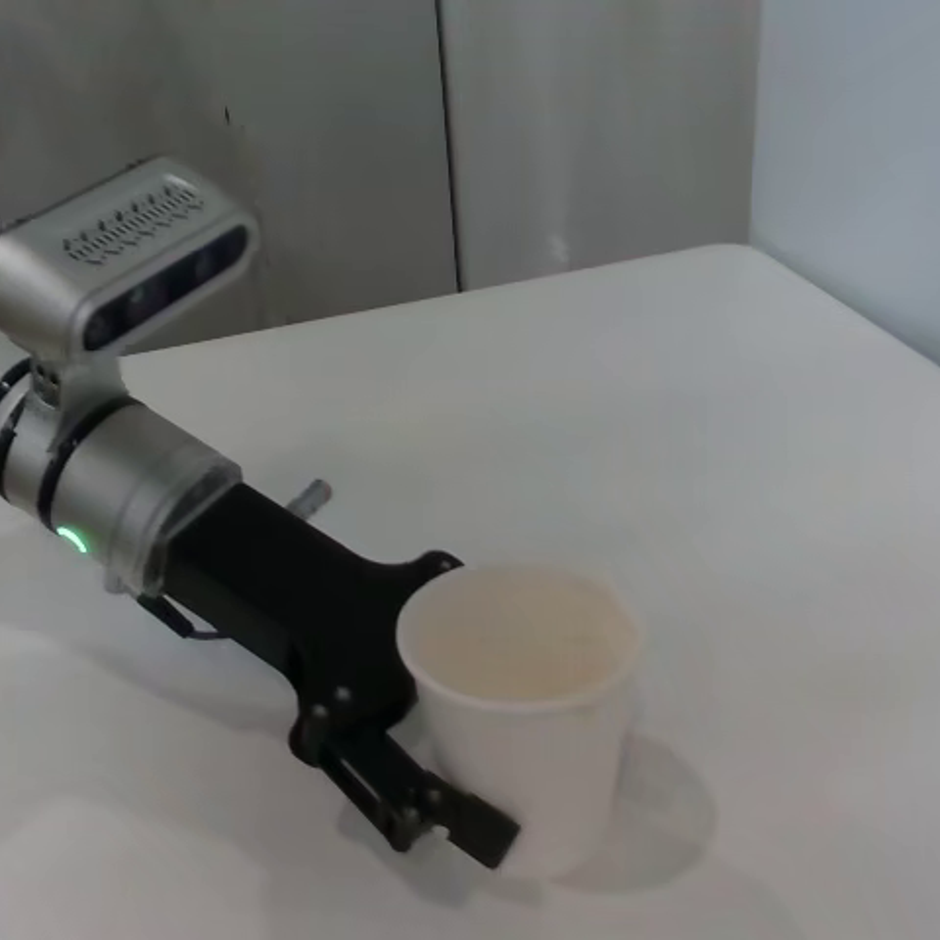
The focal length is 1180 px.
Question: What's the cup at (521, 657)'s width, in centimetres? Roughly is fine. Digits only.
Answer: 6

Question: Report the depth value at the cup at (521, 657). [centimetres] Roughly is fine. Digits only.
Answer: 39

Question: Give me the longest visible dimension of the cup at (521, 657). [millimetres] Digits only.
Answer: 97

